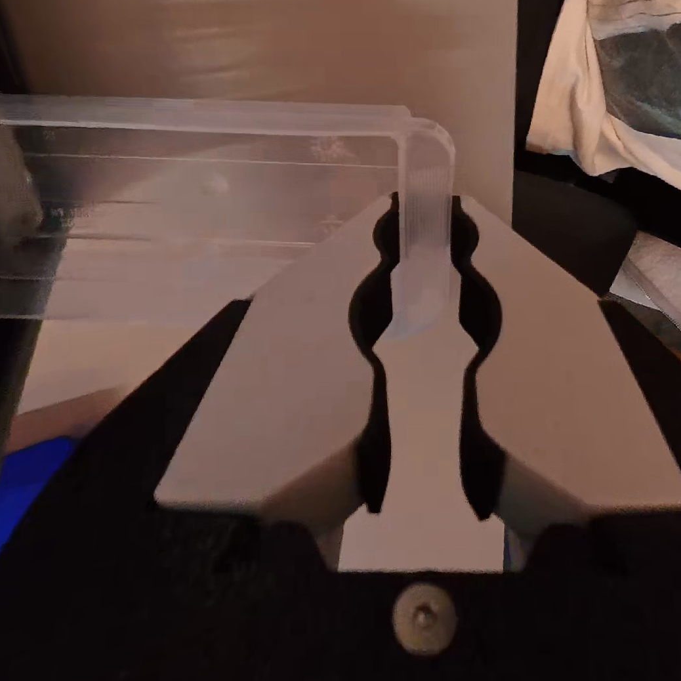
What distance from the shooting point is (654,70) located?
0.294 meters

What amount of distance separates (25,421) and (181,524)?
0.267 metres

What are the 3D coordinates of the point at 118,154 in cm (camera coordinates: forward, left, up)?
(15.4, 6.0, 5.4)

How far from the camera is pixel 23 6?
205mm

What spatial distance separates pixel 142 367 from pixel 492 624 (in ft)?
0.905

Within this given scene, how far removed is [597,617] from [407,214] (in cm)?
9.5

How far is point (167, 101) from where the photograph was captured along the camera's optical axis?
146mm

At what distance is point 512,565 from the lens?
53.1 cm

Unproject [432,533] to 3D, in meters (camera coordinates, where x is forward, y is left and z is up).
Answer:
(0.468, -0.084, -0.156)

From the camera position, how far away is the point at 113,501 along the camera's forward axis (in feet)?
0.240

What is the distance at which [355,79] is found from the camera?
9.79 inches

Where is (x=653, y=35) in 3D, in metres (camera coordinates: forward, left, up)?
(0.279, -0.197, 0.191)

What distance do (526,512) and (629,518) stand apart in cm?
1.3

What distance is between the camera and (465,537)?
0.489 metres

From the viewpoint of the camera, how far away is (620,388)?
0.245 feet

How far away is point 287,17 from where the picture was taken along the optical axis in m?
0.226
